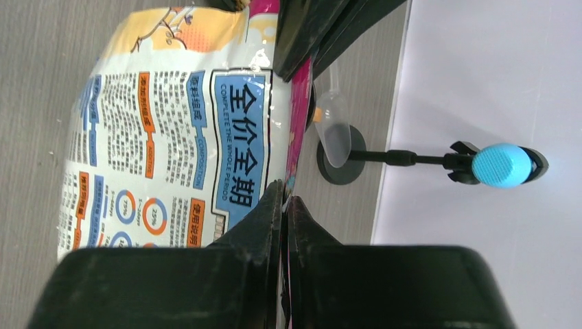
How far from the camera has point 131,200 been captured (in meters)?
0.211

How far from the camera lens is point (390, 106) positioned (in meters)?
0.616

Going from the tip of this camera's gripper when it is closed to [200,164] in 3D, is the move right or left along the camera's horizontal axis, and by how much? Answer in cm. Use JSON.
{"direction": "left", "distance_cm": 5.3}

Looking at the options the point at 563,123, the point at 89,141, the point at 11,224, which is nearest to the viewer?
the point at 89,141

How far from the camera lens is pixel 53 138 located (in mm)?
308

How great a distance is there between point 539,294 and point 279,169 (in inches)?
18.43

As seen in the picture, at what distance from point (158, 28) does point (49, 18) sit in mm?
209

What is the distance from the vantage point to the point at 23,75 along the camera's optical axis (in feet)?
0.954

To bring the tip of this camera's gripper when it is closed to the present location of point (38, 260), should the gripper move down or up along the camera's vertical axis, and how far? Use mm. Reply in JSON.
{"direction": "down", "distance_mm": 84}

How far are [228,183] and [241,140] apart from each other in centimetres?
2.6

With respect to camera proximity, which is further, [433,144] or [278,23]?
[433,144]

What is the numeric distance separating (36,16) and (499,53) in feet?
2.093

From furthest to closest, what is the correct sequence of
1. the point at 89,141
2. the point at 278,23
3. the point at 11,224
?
the point at 11,224 > the point at 89,141 > the point at 278,23

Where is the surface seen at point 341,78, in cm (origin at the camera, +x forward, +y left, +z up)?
(53.1, -8.7, 15.6)

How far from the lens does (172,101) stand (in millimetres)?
174

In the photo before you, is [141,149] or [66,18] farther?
[66,18]

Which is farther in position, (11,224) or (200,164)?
(11,224)

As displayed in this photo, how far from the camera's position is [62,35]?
1.001 ft

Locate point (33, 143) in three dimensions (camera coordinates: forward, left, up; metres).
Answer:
(0.299, 0.264, 0.023)

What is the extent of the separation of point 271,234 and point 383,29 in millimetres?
600

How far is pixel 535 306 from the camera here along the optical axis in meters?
0.411

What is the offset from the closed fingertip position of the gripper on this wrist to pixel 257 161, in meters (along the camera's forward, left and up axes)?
(0.010, 0.016, 0.019)

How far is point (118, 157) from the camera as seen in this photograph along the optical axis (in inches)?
8.43

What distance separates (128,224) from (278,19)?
6.83 inches

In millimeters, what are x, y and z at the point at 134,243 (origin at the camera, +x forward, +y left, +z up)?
(208, 112, -55)

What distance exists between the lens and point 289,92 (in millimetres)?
147

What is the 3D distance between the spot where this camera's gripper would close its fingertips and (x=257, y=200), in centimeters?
1.9
